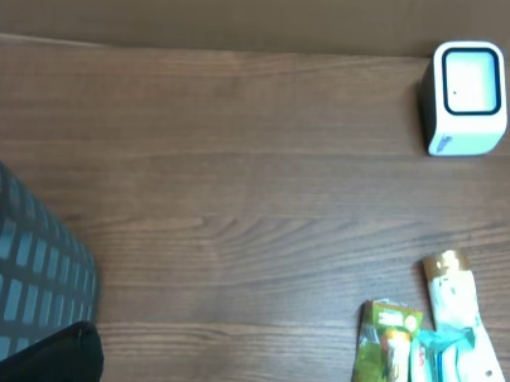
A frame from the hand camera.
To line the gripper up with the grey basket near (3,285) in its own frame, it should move 7.8 inches left and 3.6 inches down.
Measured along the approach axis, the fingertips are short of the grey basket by 5.5 inches.
